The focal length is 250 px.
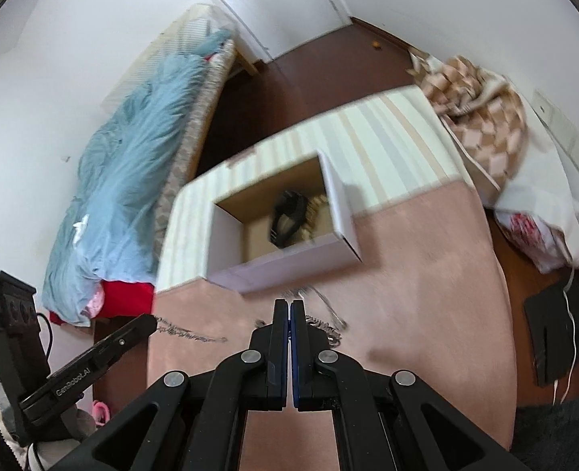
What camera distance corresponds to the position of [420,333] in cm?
20.8

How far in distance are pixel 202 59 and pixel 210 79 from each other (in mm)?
222

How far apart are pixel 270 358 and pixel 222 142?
172.0 centimetres

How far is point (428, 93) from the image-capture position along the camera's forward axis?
1.791ft

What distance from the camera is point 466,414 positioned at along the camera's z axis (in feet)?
0.467

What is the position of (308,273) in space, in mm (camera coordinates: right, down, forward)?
(23, 46, 297)

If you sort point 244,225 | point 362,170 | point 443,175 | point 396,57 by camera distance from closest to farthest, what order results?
point 443,175
point 362,170
point 244,225
point 396,57

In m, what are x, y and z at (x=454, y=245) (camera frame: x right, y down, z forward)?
(0.178, 0.010, 0.225)

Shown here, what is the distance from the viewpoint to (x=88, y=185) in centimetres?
132.0

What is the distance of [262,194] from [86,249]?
500 millimetres

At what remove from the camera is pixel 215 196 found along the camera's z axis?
488 millimetres

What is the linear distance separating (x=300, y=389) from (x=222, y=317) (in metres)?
0.307

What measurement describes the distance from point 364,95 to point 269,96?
0.767 meters

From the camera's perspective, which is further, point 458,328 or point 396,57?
point 396,57

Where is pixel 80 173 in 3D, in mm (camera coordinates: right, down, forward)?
(-1696, -518, 1428)

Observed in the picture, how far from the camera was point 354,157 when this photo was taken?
347mm

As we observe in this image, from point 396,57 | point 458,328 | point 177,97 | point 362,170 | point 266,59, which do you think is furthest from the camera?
point 266,59

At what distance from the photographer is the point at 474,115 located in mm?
514

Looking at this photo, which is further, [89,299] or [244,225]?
[89,299]

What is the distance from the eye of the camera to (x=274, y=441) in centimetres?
22.1

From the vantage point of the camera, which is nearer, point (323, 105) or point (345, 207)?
point (345, 207)

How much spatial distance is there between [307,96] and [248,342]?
4.698 feet

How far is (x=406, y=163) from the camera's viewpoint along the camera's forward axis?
297 mm
